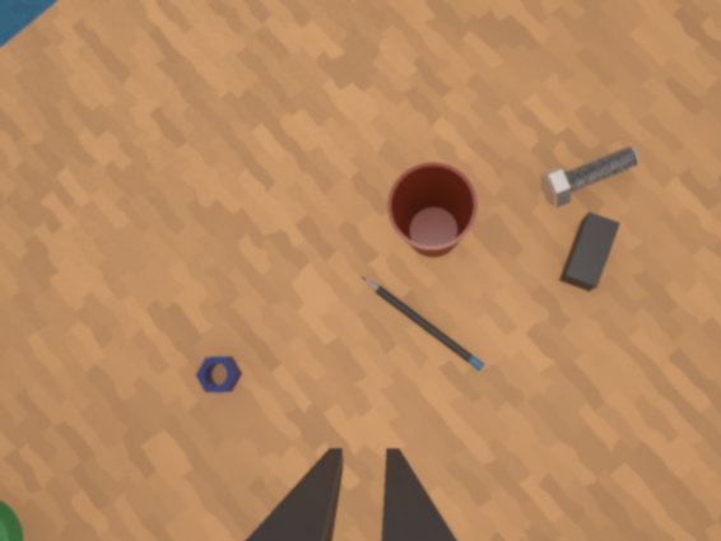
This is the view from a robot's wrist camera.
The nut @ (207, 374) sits 14.8 in from the gripper's fingertips.
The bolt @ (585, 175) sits 15.7 in from the gripper's fingertips.
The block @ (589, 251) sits 14.4 in from the gripper's fingertips.
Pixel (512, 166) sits 16.1 in from the gripper's fingertips.
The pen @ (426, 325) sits 13.1 in from the gripper's fingertips.
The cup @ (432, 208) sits 14.8 in from the gripper's fingertips.
